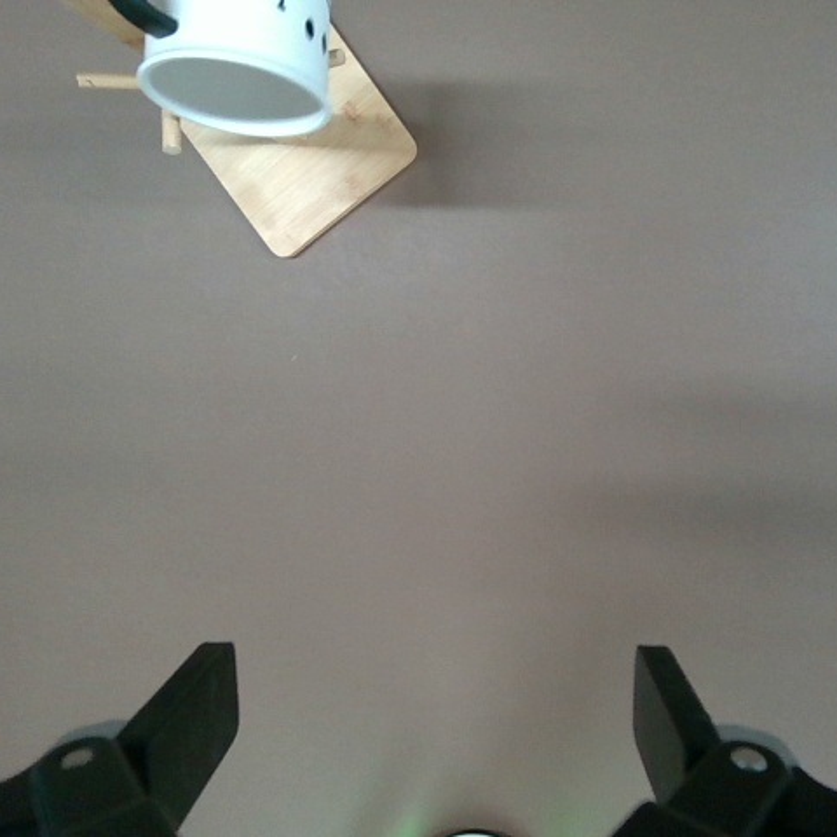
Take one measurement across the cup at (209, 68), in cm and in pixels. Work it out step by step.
Physical size ≈ 9.0 cm
Endpoints: (138, 68), (326, 68)
Size in pixels = 326 − 138 = 188 px
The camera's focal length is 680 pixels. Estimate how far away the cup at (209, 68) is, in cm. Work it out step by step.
Distance from the camera = focal length × physical size / size in pixels = 680 × 9.0 / 188 = 32.6 cm
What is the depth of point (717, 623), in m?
0.64
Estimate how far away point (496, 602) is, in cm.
66.0
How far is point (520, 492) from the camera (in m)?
0.64
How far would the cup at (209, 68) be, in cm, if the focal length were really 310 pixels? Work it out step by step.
Distance from the camera = focal length × physical size / size in pixels = 310 × 9.0 / 188 = 14.8 cm
